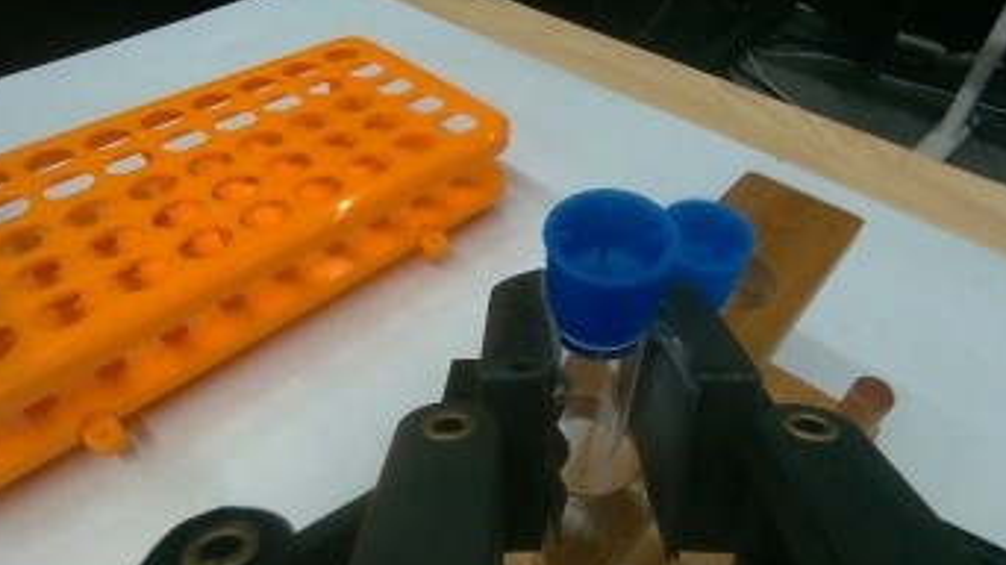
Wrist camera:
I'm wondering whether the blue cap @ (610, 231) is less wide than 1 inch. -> yes
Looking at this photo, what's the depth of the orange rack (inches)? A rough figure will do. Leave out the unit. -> 9
